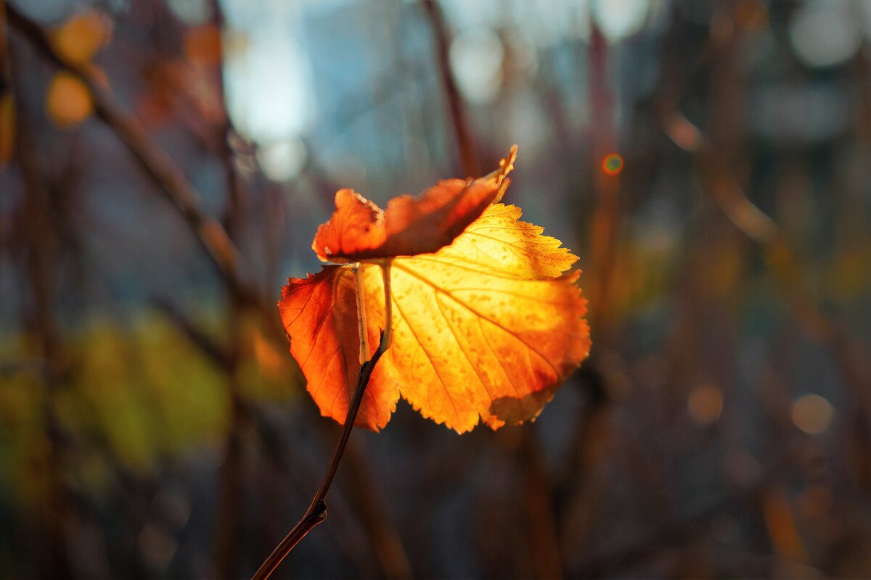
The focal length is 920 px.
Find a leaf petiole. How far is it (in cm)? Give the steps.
Pixel: (361, 312)
Opposite edges: (357, 262), (364, 362)
Size in pixels = sqrt((364 - 357)^2 + (362 - 262)^2) = 100 px
Physical size ≈ 1.6 cm
Distance from the camera = focal length * physical size / size in pixels = 920 * 1.6 / 100 = 14.7 cm
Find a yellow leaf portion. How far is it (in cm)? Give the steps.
Pixel: (446, 328)
Opposite edges: (292, 352), (584, 305)
Size in pixels = sqrt((584 - 292)^2 + (352 - 305)^2) = 296 px
Physical size ≈ 5.1 cm
Distance from the camera = focal length * physical size / size in pixels = 920 * 5.1 / 296 = 15.9 cm
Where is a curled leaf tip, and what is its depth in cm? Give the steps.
Pixel: (408, 218)
Opposite edges: (313, 248), (506, 185)
Size in pixels = sqrt((506 - 313)^2 + (248 - 185)^2) = 203 px
Physical size ≈ 3.0 cm
Distance from the camera = focal length * physical size / size in pixels = 920 * 3.0 / 203 = 13.6 cm
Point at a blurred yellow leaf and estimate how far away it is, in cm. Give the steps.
Pixel: (81, 36)
Opposite edges: (57, 52), (108, 19)
Size in pixels = sqrt((108 - 57)^2 + (52 - 19)^2) = 61 px
Physical size ≈ 2.9 cm
Distance from the camera = focal length * physical size / size in pixels = 920 * 2.9 / 61 = 43.7 cm
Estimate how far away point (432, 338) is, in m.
0.17
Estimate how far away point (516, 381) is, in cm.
15.6
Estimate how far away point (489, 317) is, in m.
0.16
